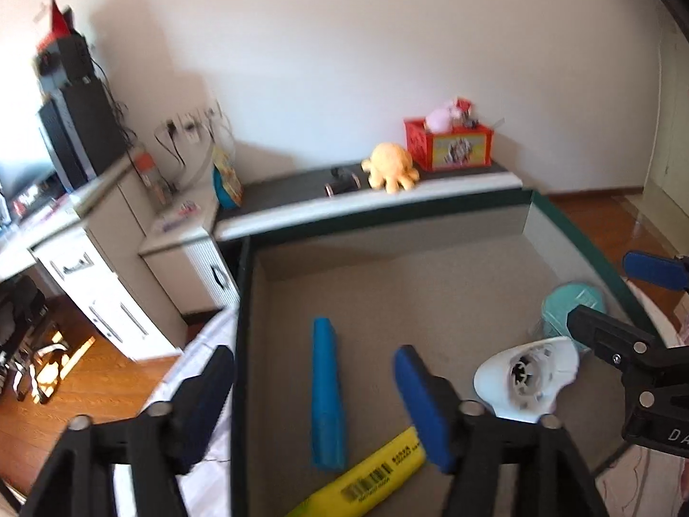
<question>How much distance lies between the yellow highlighter near (353,490) and the green-rimmed box near (243,341), point to point? I need it in centimeters. A rough figure will do.</question>
<answer>11</answer>
<question>How far away does the green-rimmed box near (243,341) sit from the point where this was shot? I need it in centimeters. A rough figure will do.</question>
<answer>17</answer>
<question>Would the blue highlighter near (328,394) make it through a 0.68 cm-wide passage? (Y/N)</question>
<answer>N</answer>
